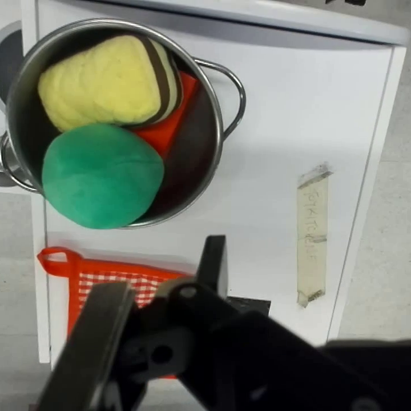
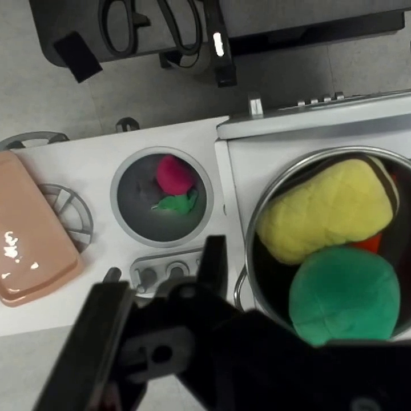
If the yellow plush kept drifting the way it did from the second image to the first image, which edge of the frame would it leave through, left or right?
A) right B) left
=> B
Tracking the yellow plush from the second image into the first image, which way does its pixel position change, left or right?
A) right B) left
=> B
